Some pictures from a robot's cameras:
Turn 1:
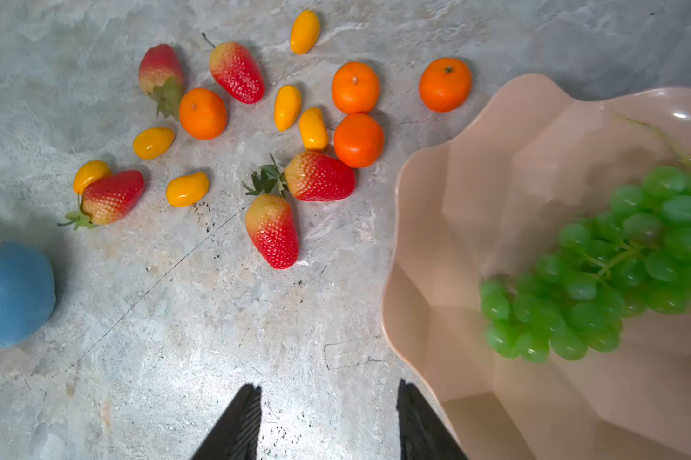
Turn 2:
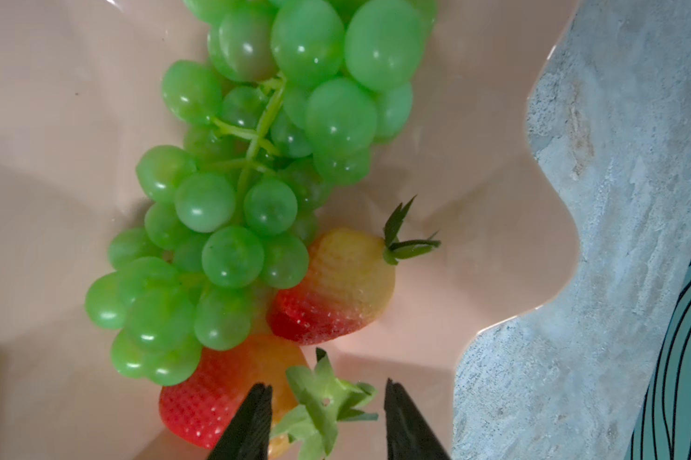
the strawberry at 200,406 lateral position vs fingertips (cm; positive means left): +4.2
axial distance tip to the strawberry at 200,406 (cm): 0.7
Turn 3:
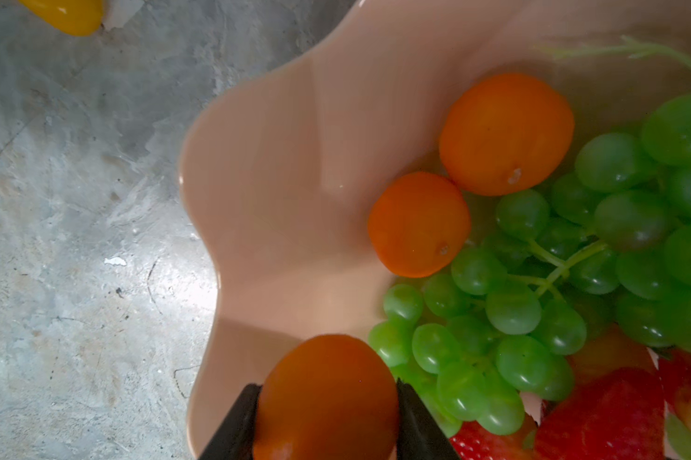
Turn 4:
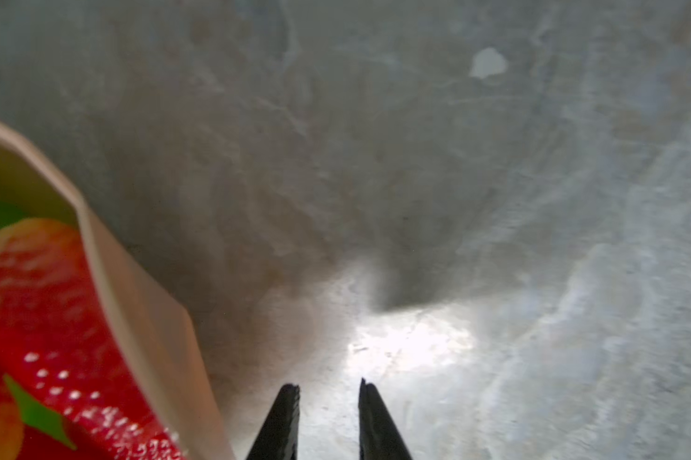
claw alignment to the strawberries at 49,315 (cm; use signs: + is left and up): [+6.6, +3.5]
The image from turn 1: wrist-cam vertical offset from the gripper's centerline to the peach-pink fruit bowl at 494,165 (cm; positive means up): +1.6
